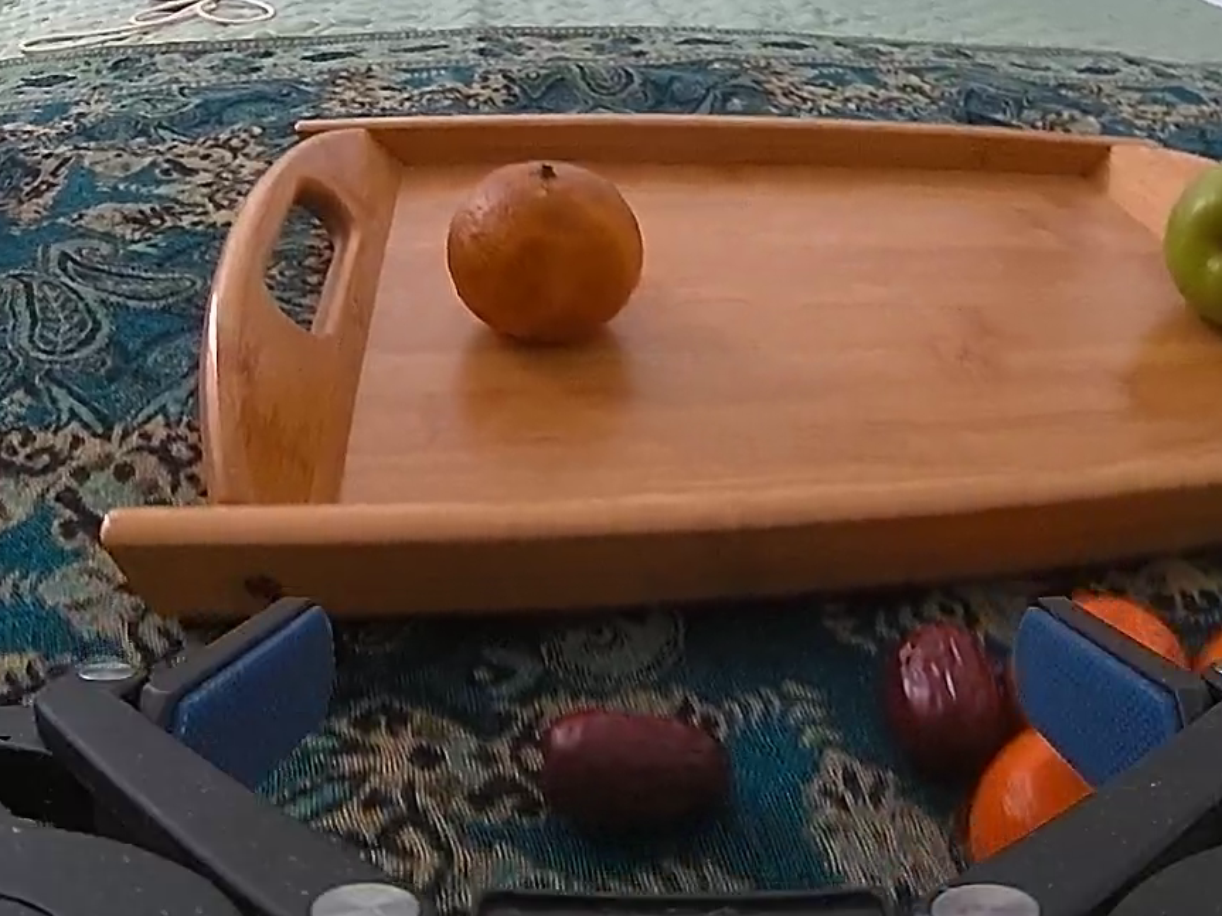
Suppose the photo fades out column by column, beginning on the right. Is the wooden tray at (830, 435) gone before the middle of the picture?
yes
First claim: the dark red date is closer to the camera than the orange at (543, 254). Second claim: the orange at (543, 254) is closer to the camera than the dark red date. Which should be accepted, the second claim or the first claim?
the first claim
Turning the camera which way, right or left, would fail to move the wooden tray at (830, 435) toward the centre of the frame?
left
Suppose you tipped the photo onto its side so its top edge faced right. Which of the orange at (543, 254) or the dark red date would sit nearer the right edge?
the orange
